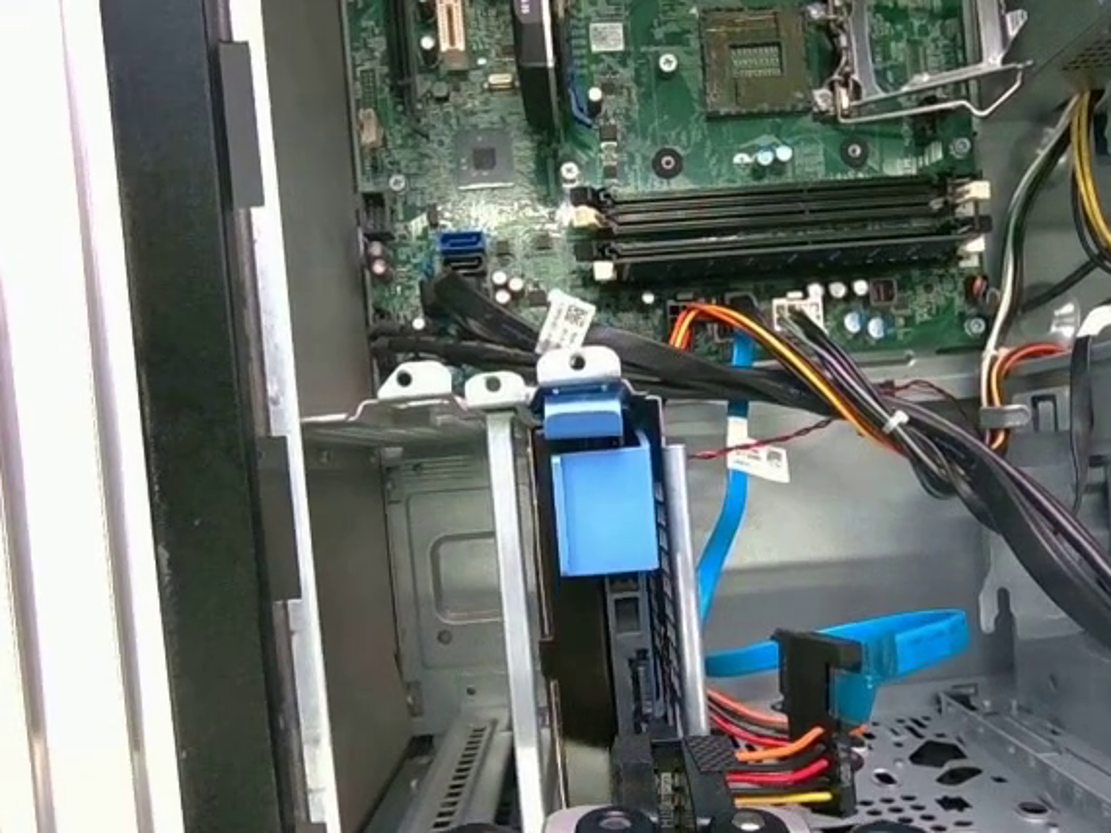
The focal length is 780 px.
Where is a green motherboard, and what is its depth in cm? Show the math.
Position in the image: (685, 96)
Opposite edges: (358, 176), (971, 176)
Size in the image = 971 - 358 = 613 px
Actual size ≈ 23.7 cm
Depth = focal length · actual size / size in the image = 780 · 23.7 / 613 = 30.2 cm
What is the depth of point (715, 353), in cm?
28.2
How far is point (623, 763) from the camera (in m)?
0.152
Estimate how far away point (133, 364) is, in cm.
14.2
